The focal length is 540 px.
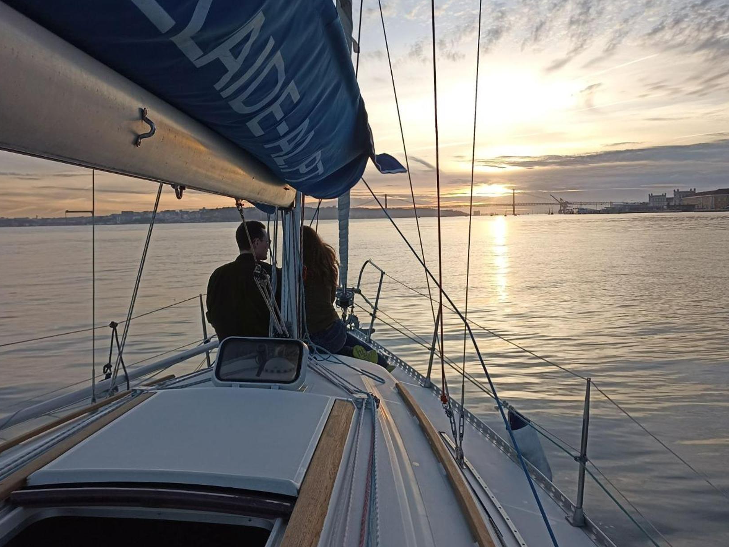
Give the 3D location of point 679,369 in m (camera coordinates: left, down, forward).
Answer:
(-4.53, 1.38, 7.74)

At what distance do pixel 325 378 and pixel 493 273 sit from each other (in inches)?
779

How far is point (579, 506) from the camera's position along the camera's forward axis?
2344 millimetres

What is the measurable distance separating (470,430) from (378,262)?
2421 cm

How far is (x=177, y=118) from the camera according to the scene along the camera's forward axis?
1.50 metres

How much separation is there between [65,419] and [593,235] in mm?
56542

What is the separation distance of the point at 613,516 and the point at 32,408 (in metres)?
3.81

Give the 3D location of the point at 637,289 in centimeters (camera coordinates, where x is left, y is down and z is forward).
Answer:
(-801, 46, 1578)

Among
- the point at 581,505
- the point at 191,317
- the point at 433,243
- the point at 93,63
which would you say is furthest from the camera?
the point at 433,243

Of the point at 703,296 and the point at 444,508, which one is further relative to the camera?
the point at 703,296

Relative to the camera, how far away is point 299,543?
134 centimetres

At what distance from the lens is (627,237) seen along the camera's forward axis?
46.7 metres

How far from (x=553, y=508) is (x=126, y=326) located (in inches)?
103

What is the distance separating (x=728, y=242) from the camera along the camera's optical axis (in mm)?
32080

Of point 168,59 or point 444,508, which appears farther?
point 444,508

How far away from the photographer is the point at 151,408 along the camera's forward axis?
209 cm

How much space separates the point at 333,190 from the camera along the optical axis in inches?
152

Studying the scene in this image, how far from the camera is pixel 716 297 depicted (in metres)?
13.7

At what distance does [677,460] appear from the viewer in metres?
4.77

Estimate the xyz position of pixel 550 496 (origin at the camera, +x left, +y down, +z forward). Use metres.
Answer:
(-0.90, 1.08, 2.63)

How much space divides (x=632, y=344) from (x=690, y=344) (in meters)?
0.92

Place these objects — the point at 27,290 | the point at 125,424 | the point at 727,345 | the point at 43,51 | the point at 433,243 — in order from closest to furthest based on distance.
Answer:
the point at 43,51, the point at 125,424, the point at 727,345, the point at 27,290, the point at 433,243

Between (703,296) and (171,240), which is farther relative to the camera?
(171,240)
